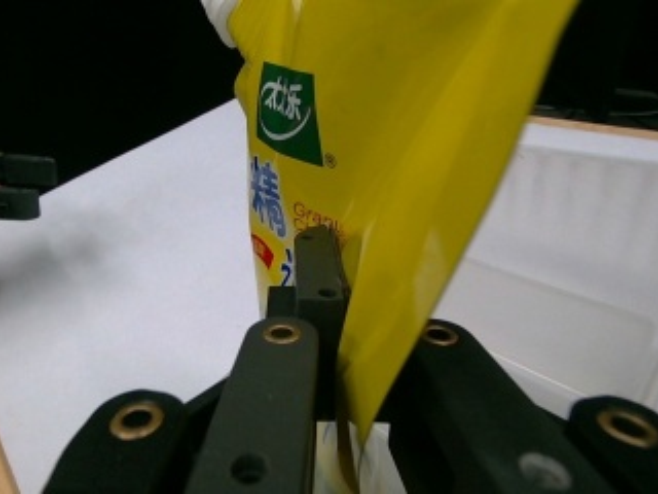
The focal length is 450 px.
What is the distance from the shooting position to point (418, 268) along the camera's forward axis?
0.06 metres

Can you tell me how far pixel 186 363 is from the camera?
282mm

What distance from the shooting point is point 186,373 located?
0.27 metres

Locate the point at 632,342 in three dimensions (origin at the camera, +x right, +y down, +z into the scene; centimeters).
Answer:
(14.9, 4.7, 23.1)

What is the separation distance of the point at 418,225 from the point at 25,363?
1.135 feet

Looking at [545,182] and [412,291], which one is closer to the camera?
[412,291]

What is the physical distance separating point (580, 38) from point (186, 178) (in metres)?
1.59

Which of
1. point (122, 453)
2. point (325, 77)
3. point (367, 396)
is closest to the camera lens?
point (122, 453)

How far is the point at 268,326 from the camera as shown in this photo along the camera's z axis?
7.6cm

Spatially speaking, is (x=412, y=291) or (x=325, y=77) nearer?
(x=412, y=291)

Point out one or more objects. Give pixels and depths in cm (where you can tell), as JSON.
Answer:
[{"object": "pouch", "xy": [375, 132]}, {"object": "tray", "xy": [601, 256], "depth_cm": 23.9}]

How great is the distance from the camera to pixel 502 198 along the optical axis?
10.29 inches

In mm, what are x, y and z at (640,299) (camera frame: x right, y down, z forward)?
(157, 27, 237)

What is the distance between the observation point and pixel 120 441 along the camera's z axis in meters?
0.05

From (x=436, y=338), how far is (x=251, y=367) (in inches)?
1.27

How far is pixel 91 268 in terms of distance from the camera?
38.6 cm

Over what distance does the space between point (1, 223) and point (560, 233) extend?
1.853ft

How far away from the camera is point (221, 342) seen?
0.953 ft
